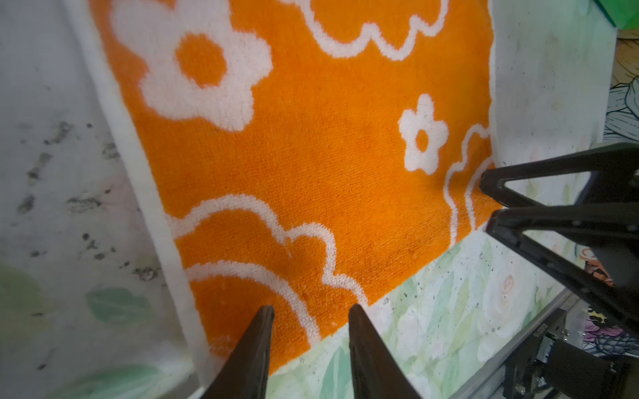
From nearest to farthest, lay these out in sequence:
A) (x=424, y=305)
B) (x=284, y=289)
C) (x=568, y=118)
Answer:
(x=284, y=289)
(x=424, y=305)
(x=568, y=118)

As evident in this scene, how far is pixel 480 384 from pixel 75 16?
1.396 feet

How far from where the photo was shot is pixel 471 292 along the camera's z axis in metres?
0.23

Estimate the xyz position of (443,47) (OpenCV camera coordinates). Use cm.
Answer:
(8.9, -9.1, 15.1)

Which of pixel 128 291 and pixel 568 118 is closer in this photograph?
pixel 128 291

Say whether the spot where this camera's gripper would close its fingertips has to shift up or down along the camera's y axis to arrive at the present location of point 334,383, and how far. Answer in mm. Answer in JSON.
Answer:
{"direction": "down", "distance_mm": 67}

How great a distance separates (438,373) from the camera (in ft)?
0.69

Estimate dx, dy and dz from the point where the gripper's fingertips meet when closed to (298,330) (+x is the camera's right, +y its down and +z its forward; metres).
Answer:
(-0.006, 0.017, 0.024)

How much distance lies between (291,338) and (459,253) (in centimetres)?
17.4

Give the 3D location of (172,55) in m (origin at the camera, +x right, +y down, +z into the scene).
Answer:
(-0.051, -0.047, 0.082)

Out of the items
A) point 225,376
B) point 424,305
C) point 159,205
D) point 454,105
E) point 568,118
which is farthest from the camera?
point 568,118

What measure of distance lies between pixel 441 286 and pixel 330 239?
0.458 ft

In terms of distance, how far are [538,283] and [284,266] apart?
40.6 centimetres

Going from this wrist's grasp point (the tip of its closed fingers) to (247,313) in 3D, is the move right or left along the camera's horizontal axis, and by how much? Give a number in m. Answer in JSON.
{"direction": "left", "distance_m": 0.029}

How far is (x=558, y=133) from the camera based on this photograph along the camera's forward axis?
29.8 cm

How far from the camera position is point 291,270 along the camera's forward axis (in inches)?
4.50

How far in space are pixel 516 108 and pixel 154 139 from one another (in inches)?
12.42

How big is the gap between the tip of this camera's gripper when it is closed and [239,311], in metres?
0.03

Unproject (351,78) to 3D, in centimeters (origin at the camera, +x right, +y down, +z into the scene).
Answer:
(2.1, -5.6, 11.7)

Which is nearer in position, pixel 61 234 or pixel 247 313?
pixel 61 234

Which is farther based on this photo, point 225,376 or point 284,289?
point 284,289

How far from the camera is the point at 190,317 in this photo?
0.307 ft

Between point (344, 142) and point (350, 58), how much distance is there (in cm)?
4.0

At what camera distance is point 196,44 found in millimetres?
85

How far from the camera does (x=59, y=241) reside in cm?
7.7

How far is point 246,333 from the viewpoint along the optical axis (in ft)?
0.25

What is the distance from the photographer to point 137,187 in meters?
0.08
